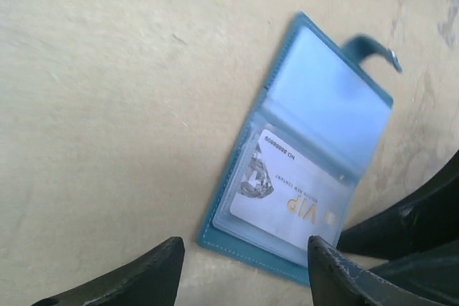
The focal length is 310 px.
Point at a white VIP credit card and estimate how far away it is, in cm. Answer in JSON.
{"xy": [287, 196], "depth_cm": 19.5}
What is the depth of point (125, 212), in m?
0.155
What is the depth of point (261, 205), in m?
0.185
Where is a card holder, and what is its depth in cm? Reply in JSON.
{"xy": [301, 155], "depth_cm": 19.9}
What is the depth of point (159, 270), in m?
0.110
